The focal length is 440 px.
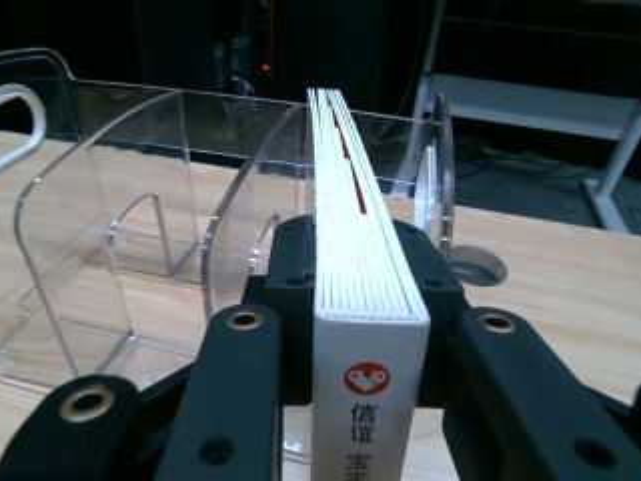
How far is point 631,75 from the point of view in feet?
5.00

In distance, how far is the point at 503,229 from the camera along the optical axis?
38.5 cm

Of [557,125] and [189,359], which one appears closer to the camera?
[189,359]

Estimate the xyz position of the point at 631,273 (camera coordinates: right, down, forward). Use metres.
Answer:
(0.243, 0.026, 0.344)

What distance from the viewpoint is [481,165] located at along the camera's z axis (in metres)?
1.89

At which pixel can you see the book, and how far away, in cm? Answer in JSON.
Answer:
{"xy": [363, 271], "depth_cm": 8.0}

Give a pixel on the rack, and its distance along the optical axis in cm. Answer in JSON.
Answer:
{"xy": [87, 261], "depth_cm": 21.1}

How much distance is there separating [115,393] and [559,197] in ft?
6.28

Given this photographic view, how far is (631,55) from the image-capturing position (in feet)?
4.91

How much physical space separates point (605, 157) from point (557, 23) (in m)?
0.63

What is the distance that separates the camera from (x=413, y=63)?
66.75 inches

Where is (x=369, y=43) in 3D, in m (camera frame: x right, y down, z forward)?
(0.182, -0.734, 1.619)

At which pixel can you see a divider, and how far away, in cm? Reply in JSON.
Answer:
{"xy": [251, 215], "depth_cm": 19.9}

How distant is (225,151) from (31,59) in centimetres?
12.2

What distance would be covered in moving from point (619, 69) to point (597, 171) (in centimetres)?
47.9

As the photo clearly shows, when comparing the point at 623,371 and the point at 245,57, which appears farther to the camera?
the point at 245,57

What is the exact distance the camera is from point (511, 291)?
0.32m

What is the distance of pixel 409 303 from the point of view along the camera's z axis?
7.3cm

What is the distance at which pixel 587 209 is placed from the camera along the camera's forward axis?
5.398ft

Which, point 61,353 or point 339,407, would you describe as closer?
point 339,407
